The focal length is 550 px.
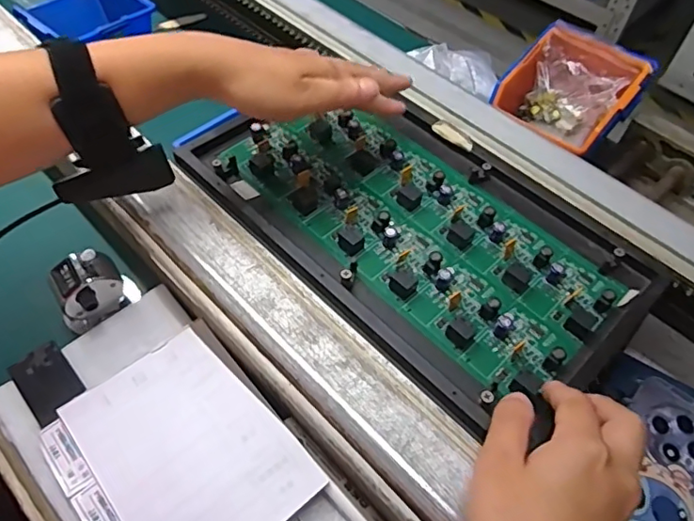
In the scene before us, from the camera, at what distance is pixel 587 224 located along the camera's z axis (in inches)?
16.31

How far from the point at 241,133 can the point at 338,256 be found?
0.148 m

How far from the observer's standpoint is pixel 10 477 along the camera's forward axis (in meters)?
0.327

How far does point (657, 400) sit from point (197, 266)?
349 mm

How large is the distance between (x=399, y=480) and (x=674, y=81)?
211.8 cm

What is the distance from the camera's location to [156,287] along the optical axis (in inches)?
16.04

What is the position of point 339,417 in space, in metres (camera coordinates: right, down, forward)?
(-0.004, 0.088, 0.306)

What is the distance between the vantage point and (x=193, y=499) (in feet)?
1.044

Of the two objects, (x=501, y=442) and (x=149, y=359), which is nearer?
(x=501, y=442)

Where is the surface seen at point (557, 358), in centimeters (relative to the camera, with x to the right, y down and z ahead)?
(12.8, 6.0, 33.3)

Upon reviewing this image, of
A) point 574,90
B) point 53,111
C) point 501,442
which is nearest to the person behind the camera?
point 501,442

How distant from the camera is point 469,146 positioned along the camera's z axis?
452mm

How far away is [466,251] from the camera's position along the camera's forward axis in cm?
39.6

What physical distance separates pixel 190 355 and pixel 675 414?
0.355 m

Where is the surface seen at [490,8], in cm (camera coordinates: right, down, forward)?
(58.5, -102.6, 222.8)

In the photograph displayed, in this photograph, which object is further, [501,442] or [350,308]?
[350,308]

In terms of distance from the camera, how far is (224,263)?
362mm

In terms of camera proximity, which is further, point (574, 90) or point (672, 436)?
point (574, 90)

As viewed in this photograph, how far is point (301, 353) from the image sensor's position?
0.325m

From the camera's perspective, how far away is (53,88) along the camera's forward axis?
30.3 centimetres

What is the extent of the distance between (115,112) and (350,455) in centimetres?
23.9

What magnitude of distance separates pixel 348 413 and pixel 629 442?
5.56 inches

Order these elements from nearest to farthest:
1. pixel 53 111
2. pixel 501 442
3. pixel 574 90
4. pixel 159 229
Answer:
pixel 501 442 → pixel 53 111 → pixel 159 229 → pixel 574 90
